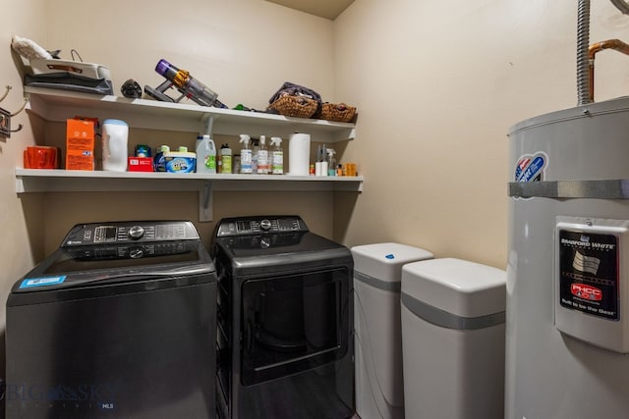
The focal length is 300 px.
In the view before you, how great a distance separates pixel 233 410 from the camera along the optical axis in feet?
4.38

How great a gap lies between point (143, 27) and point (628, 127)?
2228 millimetres

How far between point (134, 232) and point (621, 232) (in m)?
1.88

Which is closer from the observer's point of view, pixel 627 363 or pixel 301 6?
pixel 627 363

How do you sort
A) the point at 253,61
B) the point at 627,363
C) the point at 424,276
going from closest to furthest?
the point at 627,363, the point at 424,276, the point at 253,61

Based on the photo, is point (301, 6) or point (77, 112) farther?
point (301, 6)

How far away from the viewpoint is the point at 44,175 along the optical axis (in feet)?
4.37

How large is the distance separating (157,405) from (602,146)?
1572 millimetres

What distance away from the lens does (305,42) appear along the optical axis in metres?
2.30

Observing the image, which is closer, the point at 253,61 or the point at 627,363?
the point at 627,363

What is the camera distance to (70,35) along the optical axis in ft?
5.38

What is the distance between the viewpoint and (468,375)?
3.40ft

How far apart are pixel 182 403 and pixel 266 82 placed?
1.96 meters

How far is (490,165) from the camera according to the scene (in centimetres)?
129

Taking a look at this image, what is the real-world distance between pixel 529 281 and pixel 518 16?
3.45 ft

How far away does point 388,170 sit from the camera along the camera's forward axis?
186 cm

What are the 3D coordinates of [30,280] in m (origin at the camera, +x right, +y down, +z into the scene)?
(-0.96, 0.24, 1.02)

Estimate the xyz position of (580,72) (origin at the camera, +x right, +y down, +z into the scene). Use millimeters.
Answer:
(650, -337, 732)

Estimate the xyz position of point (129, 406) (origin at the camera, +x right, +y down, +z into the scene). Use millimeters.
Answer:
(-683, 728, 1104)

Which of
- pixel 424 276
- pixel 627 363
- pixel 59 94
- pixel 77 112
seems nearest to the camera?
pixel 627 363

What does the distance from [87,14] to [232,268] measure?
5.46ft

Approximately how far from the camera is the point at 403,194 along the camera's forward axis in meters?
1.75

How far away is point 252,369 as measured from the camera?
1364mm
